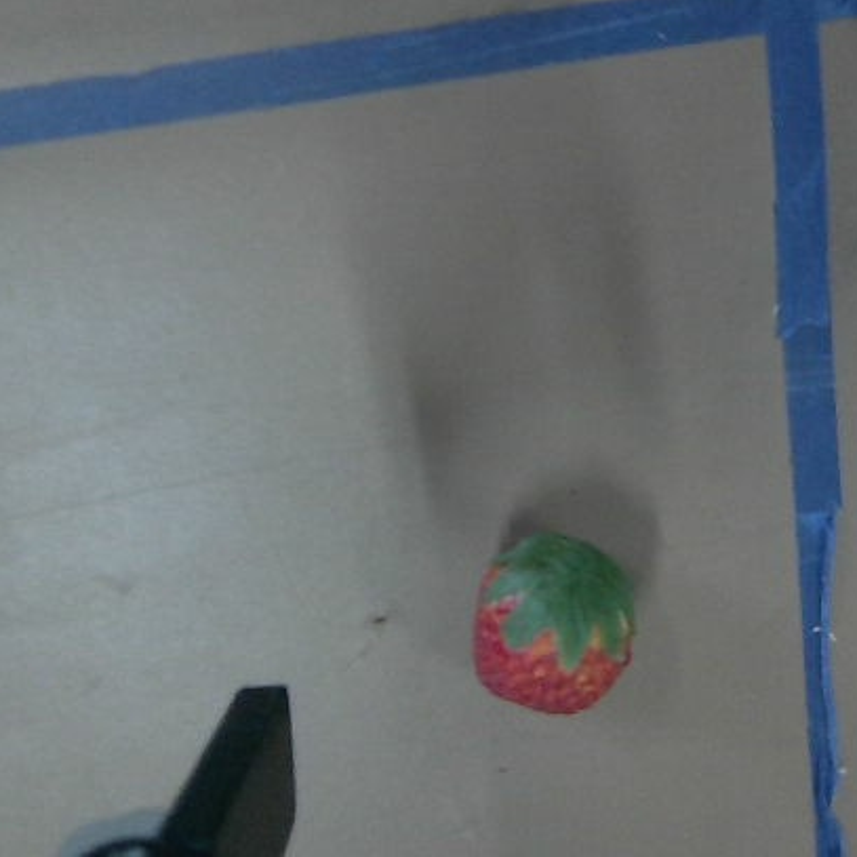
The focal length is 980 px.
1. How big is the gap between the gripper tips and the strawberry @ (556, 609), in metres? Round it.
Roughly 0.02 m.
